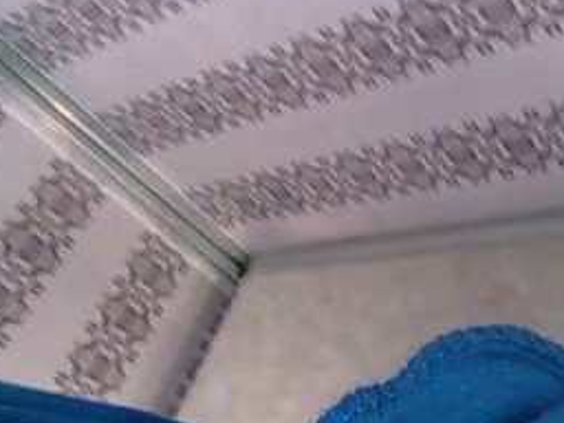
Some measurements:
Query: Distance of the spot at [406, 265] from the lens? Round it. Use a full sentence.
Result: The photo places the spot at [406, 265] at a depth of 83 cm.
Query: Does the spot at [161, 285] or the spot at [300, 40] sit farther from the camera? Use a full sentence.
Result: Between the spot at [161, 285] and the spot at [300, 40], the one lying at greater depth is the spot at [161, 285].
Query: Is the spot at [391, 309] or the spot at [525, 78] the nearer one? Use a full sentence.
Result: Depth-wise, of the spot at [391, 309] and the spot at [525, 78], the nearer is the spot at [525, 78].
